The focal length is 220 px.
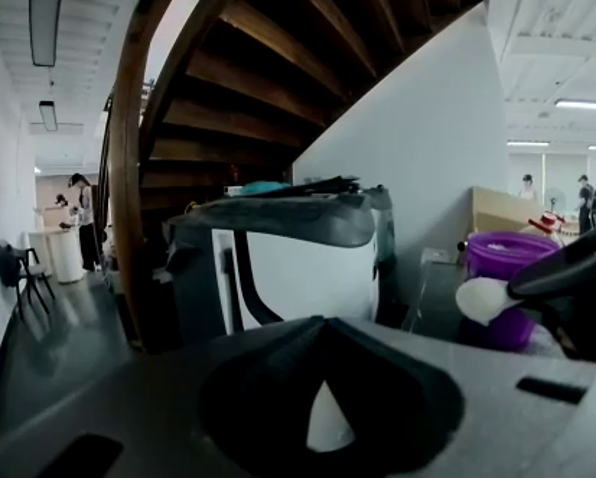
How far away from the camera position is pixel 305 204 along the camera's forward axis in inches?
20.75

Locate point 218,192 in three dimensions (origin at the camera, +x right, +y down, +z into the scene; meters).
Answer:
(-0.671, -0.375, 1.766)

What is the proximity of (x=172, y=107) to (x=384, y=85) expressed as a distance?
55.18 inches

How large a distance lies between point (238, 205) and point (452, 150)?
1440 millimetres

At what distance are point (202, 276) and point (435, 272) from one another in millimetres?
670

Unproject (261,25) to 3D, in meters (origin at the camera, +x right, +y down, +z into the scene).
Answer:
(-0.186, -0.903, 0.673)

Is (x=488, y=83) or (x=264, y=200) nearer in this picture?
(x=264, y=200)

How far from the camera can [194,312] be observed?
2.164 feet

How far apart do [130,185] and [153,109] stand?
432mm

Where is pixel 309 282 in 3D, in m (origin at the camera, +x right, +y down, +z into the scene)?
(0.025, 0.100, 0.501)

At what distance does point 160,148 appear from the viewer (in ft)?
3.52

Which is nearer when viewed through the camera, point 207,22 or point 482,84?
point 207,22

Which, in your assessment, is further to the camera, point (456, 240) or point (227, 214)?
point (456, 240)

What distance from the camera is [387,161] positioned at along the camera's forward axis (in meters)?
1.44

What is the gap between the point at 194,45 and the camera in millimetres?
605

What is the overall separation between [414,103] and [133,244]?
6.590ft

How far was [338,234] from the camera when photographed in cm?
48.6

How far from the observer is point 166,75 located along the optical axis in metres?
0.72

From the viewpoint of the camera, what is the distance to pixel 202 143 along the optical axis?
1.27 m

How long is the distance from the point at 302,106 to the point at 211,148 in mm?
679

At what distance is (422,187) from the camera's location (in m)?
1.36
